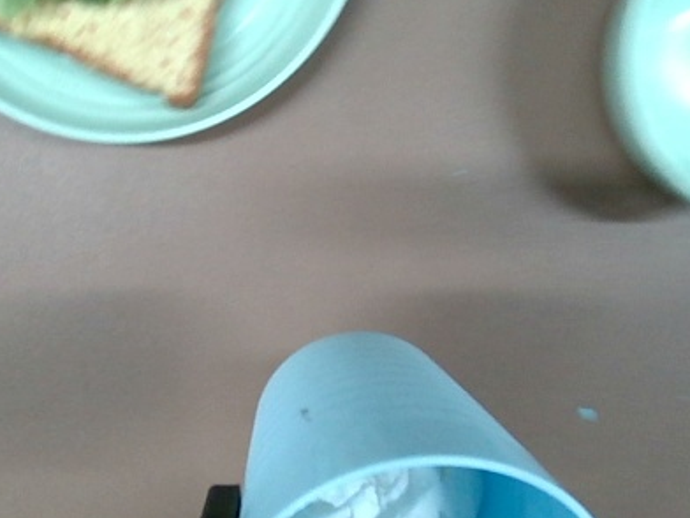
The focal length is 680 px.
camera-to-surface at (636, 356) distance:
33.7 cm
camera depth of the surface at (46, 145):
29.3 cm
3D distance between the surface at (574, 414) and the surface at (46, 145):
27.7 cm
